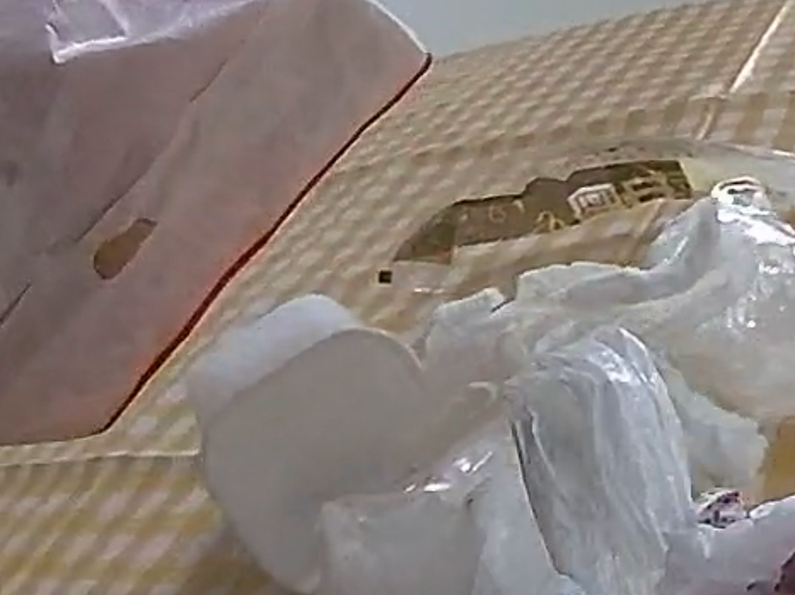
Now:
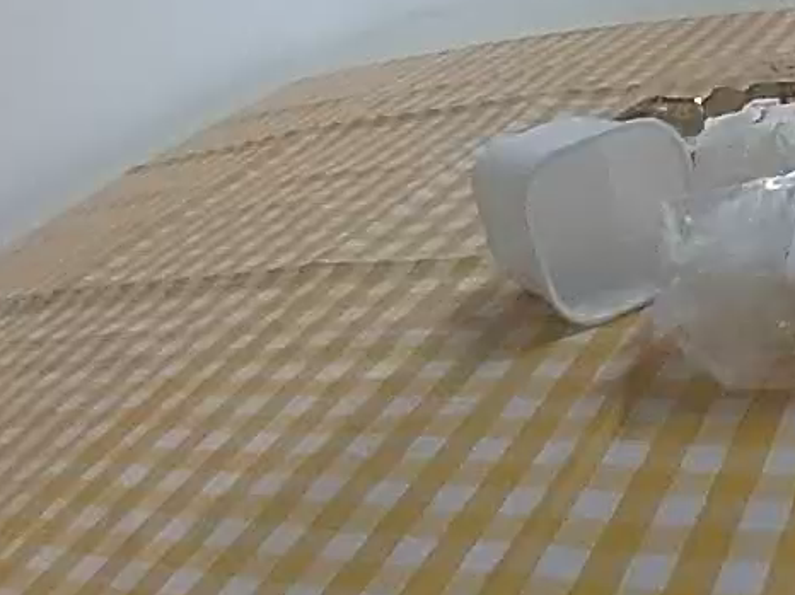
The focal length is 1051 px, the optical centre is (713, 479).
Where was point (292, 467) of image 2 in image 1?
out of view
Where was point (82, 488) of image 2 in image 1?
out of view
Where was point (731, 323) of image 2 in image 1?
out of view
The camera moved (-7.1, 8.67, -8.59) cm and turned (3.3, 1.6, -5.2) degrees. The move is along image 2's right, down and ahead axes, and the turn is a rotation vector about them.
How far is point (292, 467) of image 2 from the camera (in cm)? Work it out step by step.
In image 1: out of view, so can't triangulate
Depth by eye ~ 29.8 cm
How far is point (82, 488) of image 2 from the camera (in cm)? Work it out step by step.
In image 1: out of view, so can't triangulate
Depth by eye ~ 30.9 cm
